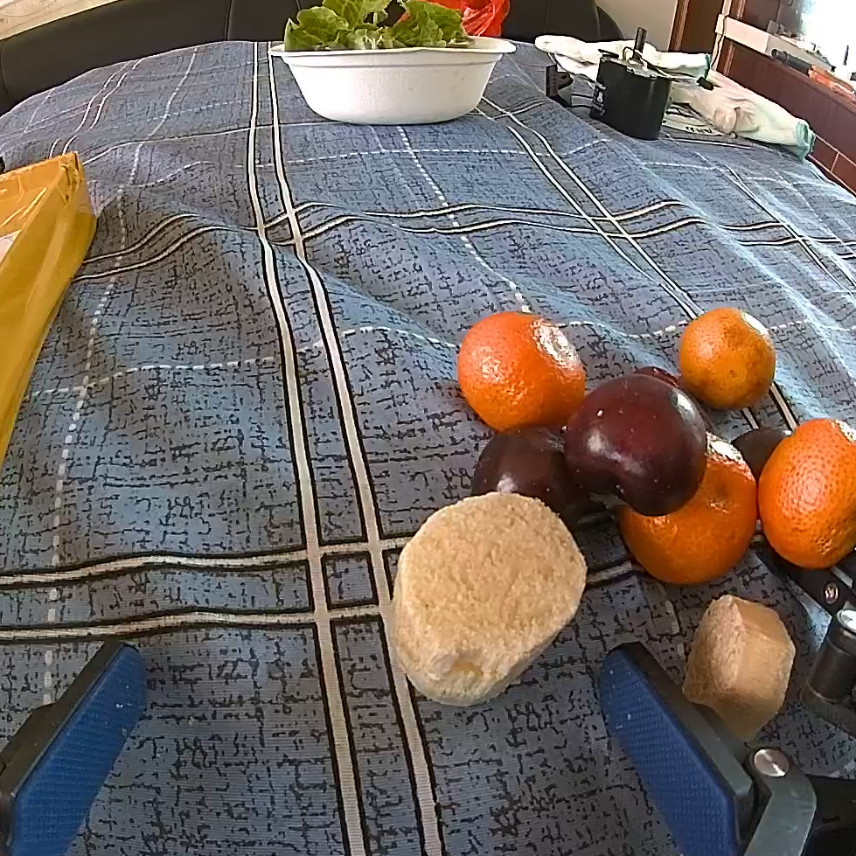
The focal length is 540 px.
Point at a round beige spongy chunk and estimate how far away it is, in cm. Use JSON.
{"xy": [490, 578], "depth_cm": 9.2}
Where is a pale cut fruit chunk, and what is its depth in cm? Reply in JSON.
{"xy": [743, 652], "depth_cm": 8.6}
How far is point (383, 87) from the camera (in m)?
0.24
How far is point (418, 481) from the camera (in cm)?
13.7
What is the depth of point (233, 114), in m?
0.30
